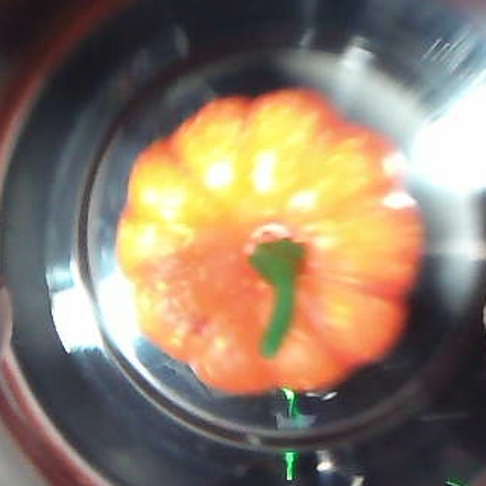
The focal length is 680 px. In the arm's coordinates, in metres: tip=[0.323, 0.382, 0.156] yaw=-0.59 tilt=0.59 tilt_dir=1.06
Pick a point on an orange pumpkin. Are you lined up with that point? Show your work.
Orange pumpkin: at (271, 237)
Spot straight below the gripper: (255, 295)
Gap right in the image ≈ 0.004 m
Gap up in the image ≈ 0.014 m
Image right, in the arm's axes = (cos(yaw), sin(yaw)) = (cos(-0.59), sin(-0.59)) = (0.831, -0.556)
Image up, in the arm's axes = (-sin(yaw), cos(yaw)) = (0.556, 0.831)
Move = gap right * image right + gap up * image up = 0.004 * (0.831, -0.556) + 0.014 * (0.556, 0.831) = (0.011, 0.009) m
Goal = tip + move = (0.323, 0.382) + (0.011, 0.009) = (0.334, 0.391) m
Length of the move = sqrt(0.011^2 + 0.009^2) = 0.014 m
Lined up (within 0.02 m)? 0.014 < 0.02, so yes
